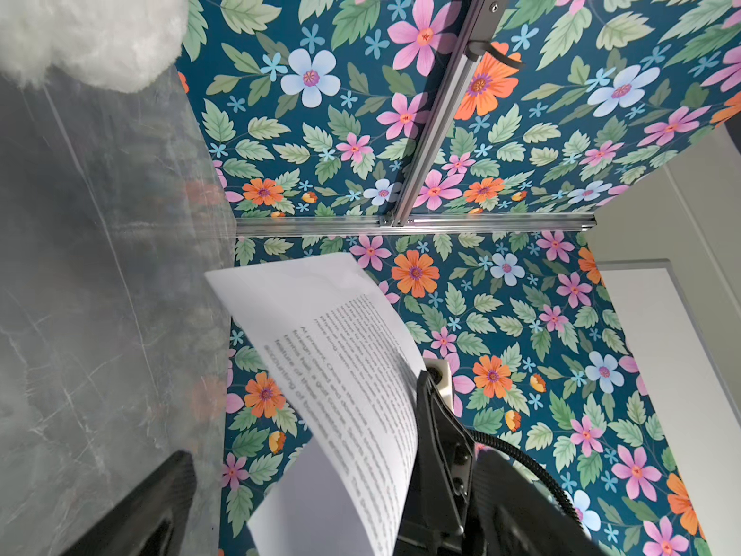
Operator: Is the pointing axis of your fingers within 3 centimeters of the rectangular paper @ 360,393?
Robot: yep
